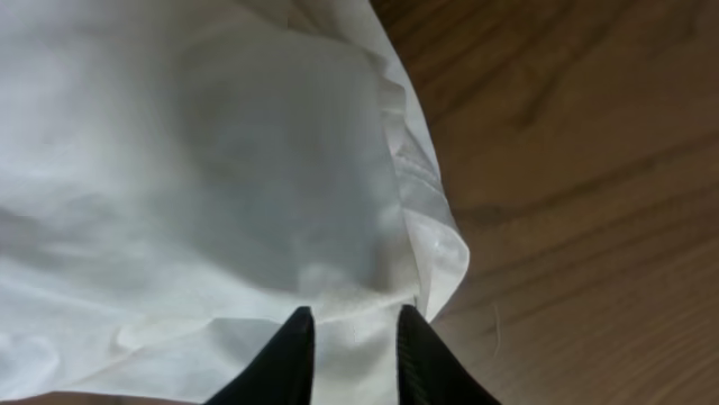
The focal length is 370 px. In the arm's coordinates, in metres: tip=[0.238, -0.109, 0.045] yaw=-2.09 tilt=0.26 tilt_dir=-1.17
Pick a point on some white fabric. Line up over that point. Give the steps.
White fabric: at (223, 197)
Where the gripper would land: (337, 266)
Offset right in the picture ≈ -0.042 m
Offset up in the picture ≈ 0.027 m
Picture right, in the arm's axes = (cos(yaw), sin(yaw)) = (cos(-2.09), sin(-2.09)) = (-0.496, -0.868)
Picture up, in the arm's axes = (-sin(yaw), cos(yaw)) = (0.868, -0.496)
Move = offset right · picture right + offset up · picture up = -0.042 · (-0.496, -0.868) + 0.027 · (0.868, -0.496) = (0.044, 0.023) m
New position = tip + move = (0.238, -0.109) + (0.044, 0.023) = (0.282, -0.086) m
Distance to move = √(0.044² + 0.023²) = 0.050 m
Lined up before moving (within 0.02 m)? 0.050 ≥ 0.02, so no
